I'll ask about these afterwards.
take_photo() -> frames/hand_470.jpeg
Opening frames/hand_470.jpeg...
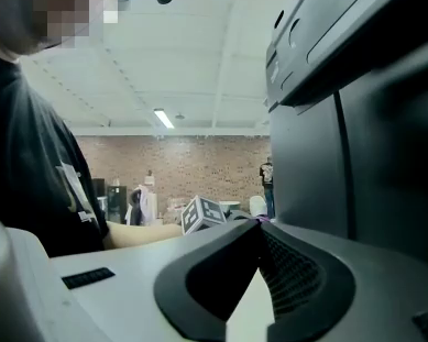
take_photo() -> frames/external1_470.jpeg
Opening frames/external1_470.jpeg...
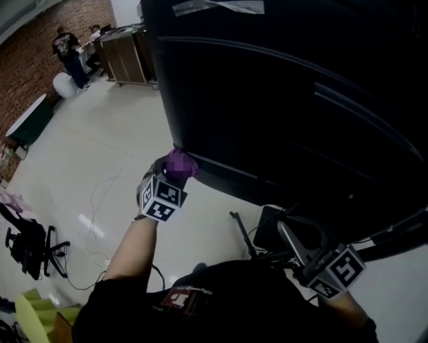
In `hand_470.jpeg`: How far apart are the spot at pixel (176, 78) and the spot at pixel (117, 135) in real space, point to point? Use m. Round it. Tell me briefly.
Approximately 2.7 meters.
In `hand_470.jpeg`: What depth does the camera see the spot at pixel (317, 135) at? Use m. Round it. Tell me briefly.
0.2 meters, roughly.
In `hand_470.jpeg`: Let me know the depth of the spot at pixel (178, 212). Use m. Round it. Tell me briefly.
4.1 meters or so.
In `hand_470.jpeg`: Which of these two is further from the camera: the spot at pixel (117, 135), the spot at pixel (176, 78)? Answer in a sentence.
The spot at pixel (117, 135) is further away.
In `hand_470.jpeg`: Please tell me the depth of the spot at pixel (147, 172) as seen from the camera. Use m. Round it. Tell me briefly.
4.3 meters, roughly.
